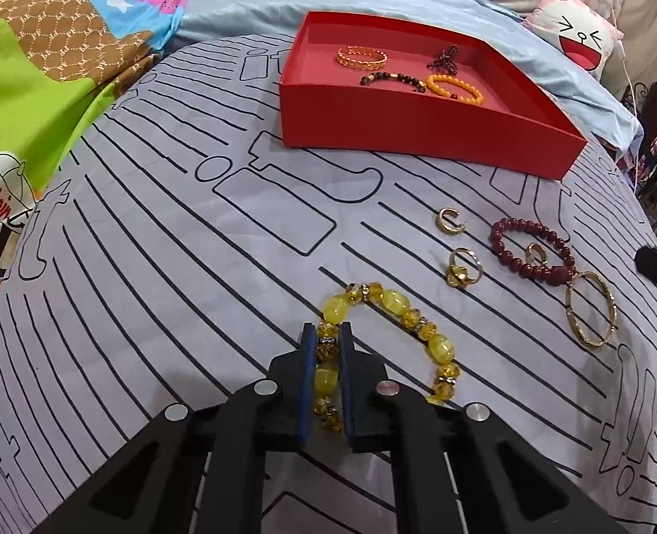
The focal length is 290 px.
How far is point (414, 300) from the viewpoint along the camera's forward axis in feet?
0.461

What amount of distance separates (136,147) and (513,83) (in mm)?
386

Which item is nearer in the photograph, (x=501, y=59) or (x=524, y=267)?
(x=524, y=267)

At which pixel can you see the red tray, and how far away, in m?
(422, 132), 0.169 m

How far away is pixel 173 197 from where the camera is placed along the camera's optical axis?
0.534 feet

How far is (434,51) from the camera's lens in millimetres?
295

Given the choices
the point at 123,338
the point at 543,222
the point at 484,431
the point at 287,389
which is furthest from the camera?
the point at 543,222

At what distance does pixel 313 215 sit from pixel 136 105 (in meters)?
0.244

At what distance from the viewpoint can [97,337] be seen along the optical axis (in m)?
0.117

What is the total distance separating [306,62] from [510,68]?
23.7 cm

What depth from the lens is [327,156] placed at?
0.607 feet

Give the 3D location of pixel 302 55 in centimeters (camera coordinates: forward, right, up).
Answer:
(24.0, -2.6, 21.3)

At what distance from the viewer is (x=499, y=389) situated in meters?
0.119

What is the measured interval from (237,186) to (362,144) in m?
0.086

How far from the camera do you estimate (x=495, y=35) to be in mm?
391

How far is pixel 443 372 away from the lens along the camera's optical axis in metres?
0.123

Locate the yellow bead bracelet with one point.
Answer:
[386,341]

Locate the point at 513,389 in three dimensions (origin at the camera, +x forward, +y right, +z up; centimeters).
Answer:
(11.8, 9.4, -6.3)

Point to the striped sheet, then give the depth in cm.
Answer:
(184, 256), 14.4 cm

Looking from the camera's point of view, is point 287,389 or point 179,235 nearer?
point 287,389
